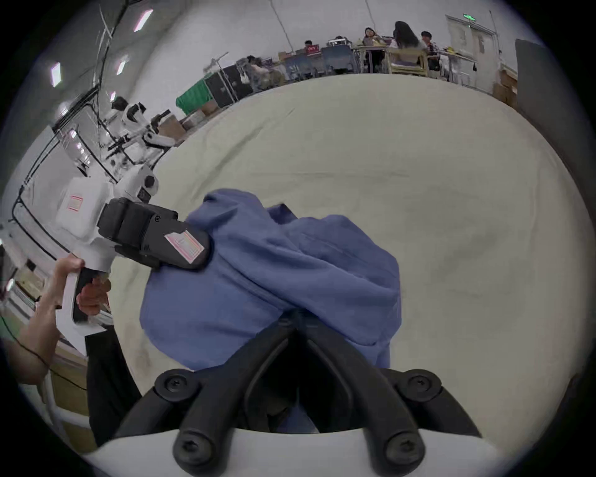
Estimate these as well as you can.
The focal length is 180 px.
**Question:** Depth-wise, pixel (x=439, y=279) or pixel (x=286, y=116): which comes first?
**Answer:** pixel (x=439, y=279)

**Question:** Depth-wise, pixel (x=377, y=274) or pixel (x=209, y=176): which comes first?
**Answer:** pixel (x=377, y=274)

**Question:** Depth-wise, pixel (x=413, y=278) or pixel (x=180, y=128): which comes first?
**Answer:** pixel (x=413, y=278)

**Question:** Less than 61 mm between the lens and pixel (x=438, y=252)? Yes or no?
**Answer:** No

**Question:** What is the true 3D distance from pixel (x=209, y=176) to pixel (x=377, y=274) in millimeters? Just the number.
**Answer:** 393

